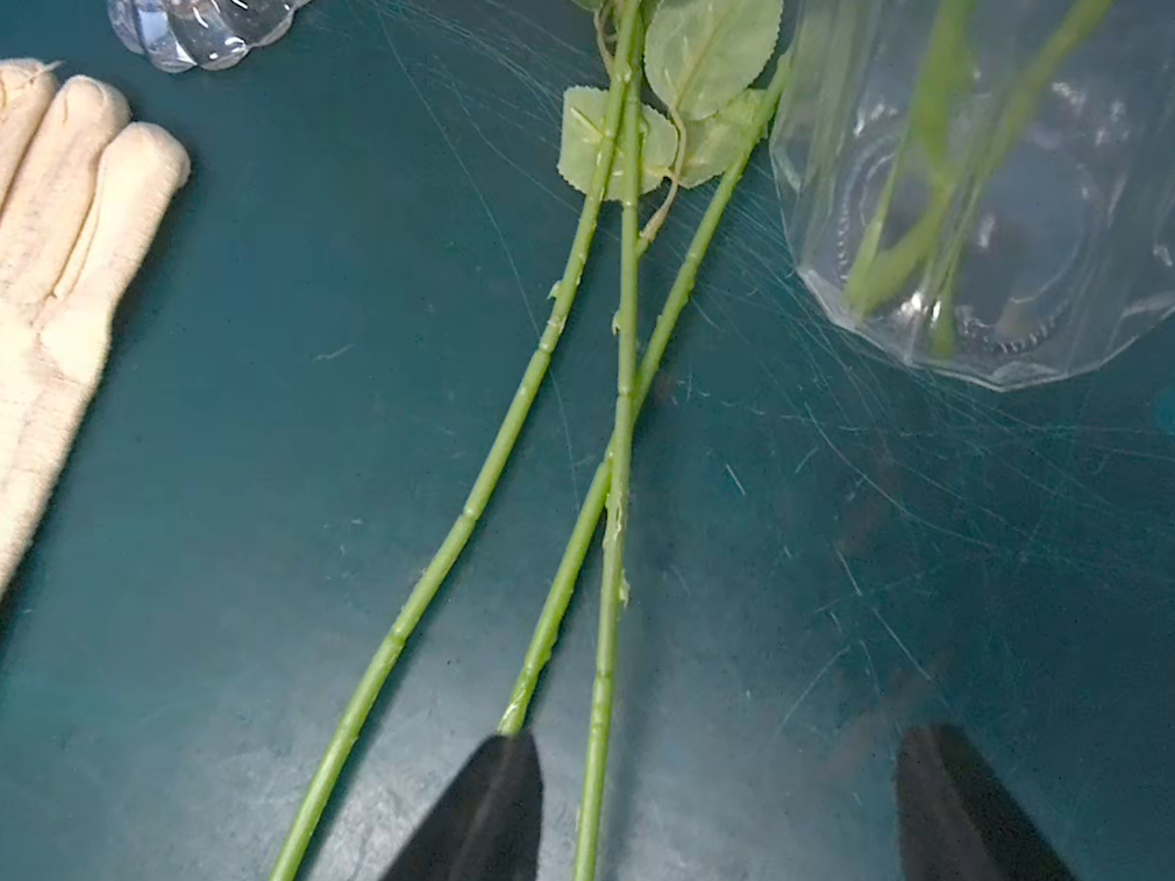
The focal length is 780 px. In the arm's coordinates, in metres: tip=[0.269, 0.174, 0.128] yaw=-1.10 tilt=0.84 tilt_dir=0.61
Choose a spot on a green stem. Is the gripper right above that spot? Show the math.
Green stem: pixel (714, 213)
Spot straight below the gripper: (775, 729)
Error right in the picture ≈ -0.016 m
Error up in the picture ≈ 0.141 m
Picture right, in the arm's axes = (cos(yaw), sin(yaw)) = (cos(-1.10), sin(-1.10)) = (0.454, -0.891)
Picture up, in the arm's axes = (-sin(yaw), cos(yaw)) = (0.891, 0.454)
Move = error right × picture right + error up × picture up = -0.016 × (0.454, -0.891) + 0.141 × (0.891, 0.454) = (0.118, 0.078) m
New position = tip + move = (0.269, 0.174) + (0.118, 0.078) = (0.387, 0.252) m
Length of the move = √(0.118² + 0.078²) = 0.141 m
Lined up (within 0.02 m)? 0.141 ≥ 0.02, so no
